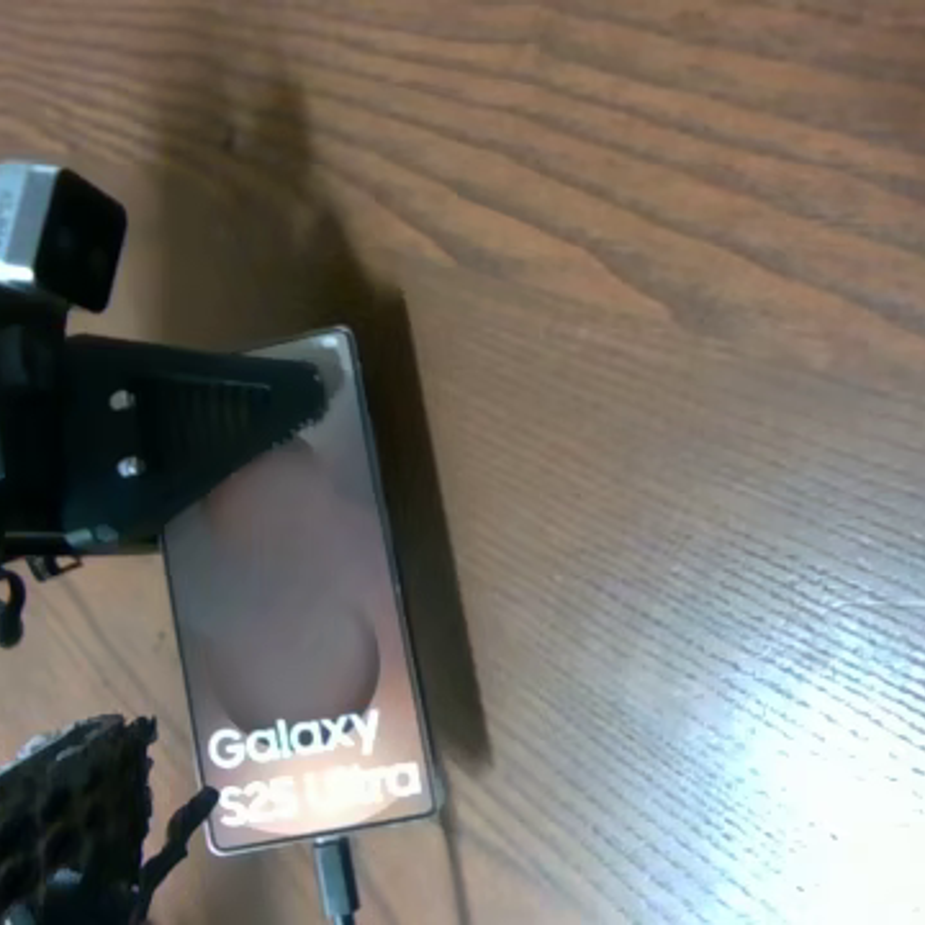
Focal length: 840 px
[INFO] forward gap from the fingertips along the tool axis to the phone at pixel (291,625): 0.150 meters
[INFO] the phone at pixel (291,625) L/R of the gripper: left
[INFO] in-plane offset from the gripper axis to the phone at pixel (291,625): left by 0.079 meters; down by 0.090 meters
